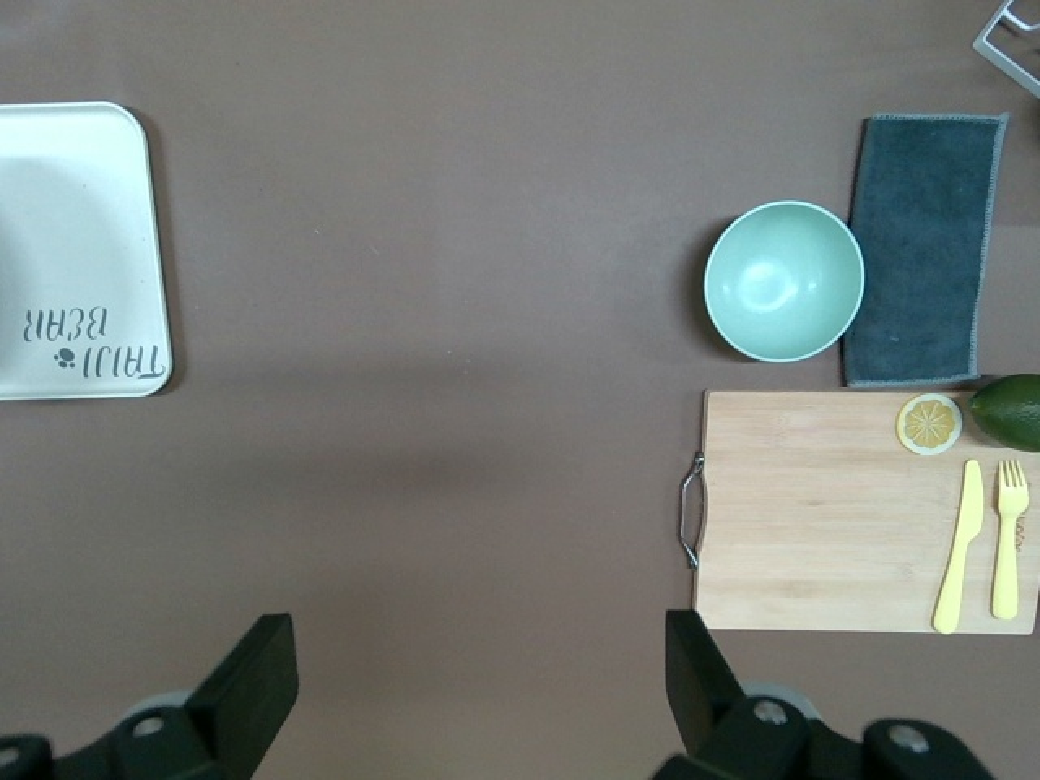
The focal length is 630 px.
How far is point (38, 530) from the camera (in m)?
0.625
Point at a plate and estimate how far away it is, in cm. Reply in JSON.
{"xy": [85, 329], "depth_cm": 59.1}
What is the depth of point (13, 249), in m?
0.583
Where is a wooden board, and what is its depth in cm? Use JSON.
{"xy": [829, 532], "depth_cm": 59.6}
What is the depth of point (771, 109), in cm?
54.8
